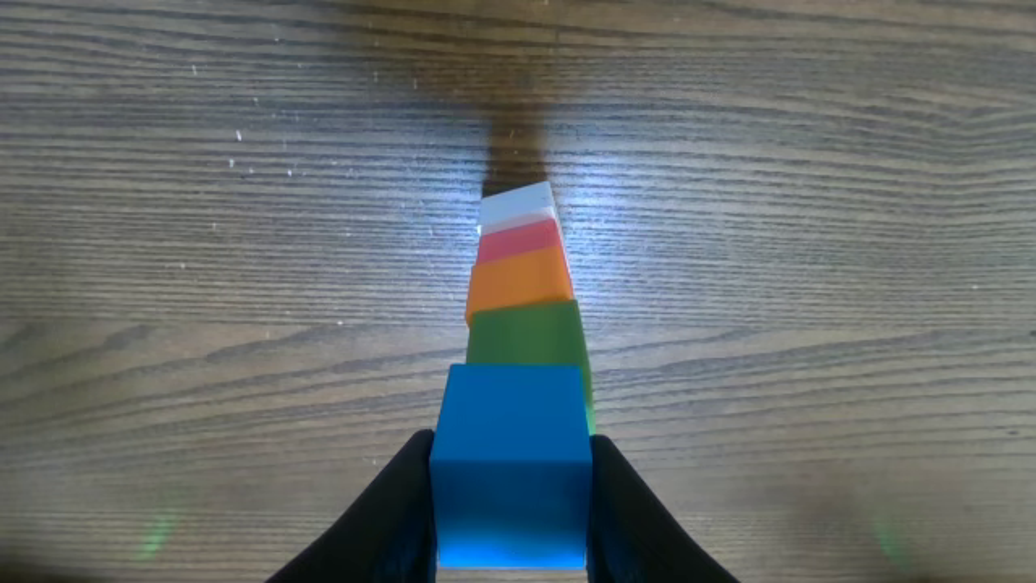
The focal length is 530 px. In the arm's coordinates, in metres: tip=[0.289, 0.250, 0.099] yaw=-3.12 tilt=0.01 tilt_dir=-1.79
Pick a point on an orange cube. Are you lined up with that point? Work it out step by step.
Orange cube: at (534, 274)
Going straight down, the gripper lands at: (517, 459)
Error right in the image ~ 0.003 m
Error up in the image ~ 0.012 m
Image right, in the arm's axes = (cos(yaw), sin(yaw)) = (cos(-3.12), sin(-3.12)) = (-1.000, -0.022)
Image up, in the arm's axes = (-sin(yaw), cos(yaw)) = (0.022, -1.000)
Move = error right * image right + error up * image up = 0.003 * (-1.000, -0.022) + 0.012 * (0.022, -1.000) = (-0.003, -0.012) m
Target = tip + move = (0.289, 0.250) + (-0.003, -0.012) = (0.286, 0.238) m
Length of the move = sqrt((-0.003)**2 + (-0.012)**2) = 0.012 m
Lined up (within 0.02 m)? 0.012 < 0.02, so yes
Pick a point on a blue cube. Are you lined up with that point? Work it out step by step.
Blue cube: at (512, 462)
Going straight down, the gripper lands at: (517, 459)
Error right in the image ~ -0.001 m
Error up in the image ~ 0.015 m
Image right, in the arm's axes = (cos(yaw), sin(yaw)) = (cos(-3.12), sin(-3.12)) = (-1.000, -0.022)
Image up, in the arm's axes = (-sin(yaw), cos(yaw)) = (0.022, -1.000)
Move = error right * image right + error up * image up = -0.001 * (-1.000, -0.022) + 0.015 * (0.022, -1.000) = (0.001, -0.015) m
Target = tip + move = (0.289, 0.250) + (0.001, -0.015) = (0.290, 0.235) m
Length of the move = sqrt(0.001**2 + (-0.015)**2) = 0.015 m
Lined up (within 0.02 m)? 0.015 < 0.02, so yes
